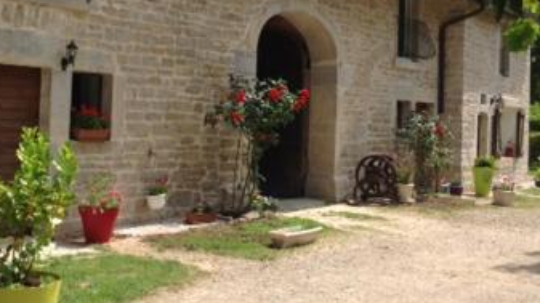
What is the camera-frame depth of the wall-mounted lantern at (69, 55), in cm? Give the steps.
Edges: (73, 40), (64, 70)
Physical size parallel to the image plane ≈ 34.2 cm
Size in pixels = √((73 − 64)² + (70 − 40)²) = 31 px
Focal length ≈ 740 px
Distance = focal length × physical size / size in pixels = 740 × 34.2 / 31 = 816.4 cm
